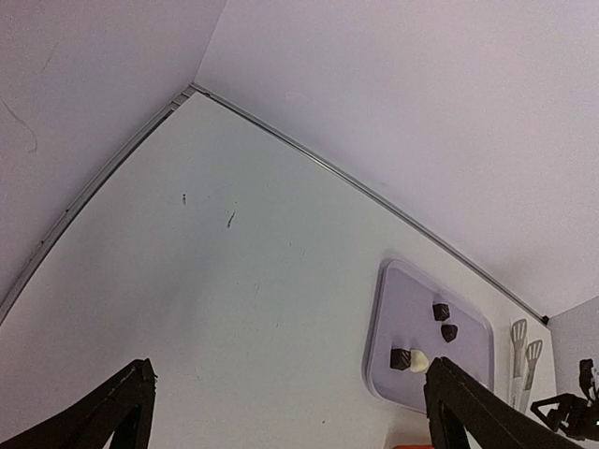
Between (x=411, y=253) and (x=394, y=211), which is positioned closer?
(x=411, y=253)

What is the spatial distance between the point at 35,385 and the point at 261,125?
48.4 cm

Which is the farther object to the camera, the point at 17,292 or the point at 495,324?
the point at 495,324

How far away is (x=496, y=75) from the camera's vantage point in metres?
0.36

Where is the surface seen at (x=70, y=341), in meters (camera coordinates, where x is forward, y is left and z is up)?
(0.228, 0.200, -0.112)

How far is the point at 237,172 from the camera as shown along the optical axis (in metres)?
0.43

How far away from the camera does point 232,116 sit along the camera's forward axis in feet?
1.58

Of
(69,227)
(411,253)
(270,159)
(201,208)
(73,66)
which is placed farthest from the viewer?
(411,253)

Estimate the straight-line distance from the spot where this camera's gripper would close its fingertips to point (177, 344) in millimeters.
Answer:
226

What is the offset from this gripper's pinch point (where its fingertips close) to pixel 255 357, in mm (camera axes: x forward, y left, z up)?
(216, 35, -92)

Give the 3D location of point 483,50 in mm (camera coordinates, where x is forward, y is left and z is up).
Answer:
(338, -263, 229)

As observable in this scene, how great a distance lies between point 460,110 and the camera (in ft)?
1.36

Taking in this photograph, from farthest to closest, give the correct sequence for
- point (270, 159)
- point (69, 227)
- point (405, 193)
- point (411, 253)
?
1. point (405, 193)
2. point (411, 253)
3. point (270, 159)
4. point (69, 227)

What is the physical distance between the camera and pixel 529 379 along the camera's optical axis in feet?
1.73

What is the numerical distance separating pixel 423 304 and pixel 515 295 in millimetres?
463

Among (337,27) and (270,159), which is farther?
(270,159)

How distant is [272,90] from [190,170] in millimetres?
194

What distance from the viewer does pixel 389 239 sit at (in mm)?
511

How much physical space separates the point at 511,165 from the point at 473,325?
299 mm

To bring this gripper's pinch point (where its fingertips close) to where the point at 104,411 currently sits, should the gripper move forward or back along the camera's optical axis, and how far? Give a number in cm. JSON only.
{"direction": "back", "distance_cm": 3.1}

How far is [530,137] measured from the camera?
40.3 centimetres

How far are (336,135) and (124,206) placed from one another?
347 millimetres

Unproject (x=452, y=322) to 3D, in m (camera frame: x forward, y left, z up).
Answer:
(0.485, -0.281, -0.179)

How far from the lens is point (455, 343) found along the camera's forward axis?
0.46 m

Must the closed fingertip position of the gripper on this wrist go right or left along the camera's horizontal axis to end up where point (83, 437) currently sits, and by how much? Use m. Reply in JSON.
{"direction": "left", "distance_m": 0.049}

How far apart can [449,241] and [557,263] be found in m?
0.31

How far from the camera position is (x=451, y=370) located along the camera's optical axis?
7.9 cm
